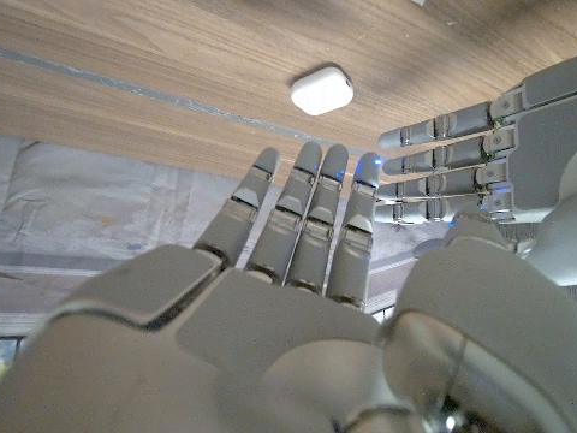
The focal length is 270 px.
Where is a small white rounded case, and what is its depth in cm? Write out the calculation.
Pixel: (322, 89)
Edge pixels: (291, 102), (350, 78)
Span in pixels = √((350 − 291)² + (102 − 78)²) = 64 px
Actual span ≈ 6.1 cm
Depth = focal length × actual span / span in pixels = 270 × 6.1 / 64 = 25.7 cm
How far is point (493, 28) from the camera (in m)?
0.202
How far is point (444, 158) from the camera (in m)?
0.218
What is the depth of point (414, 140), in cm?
23.2
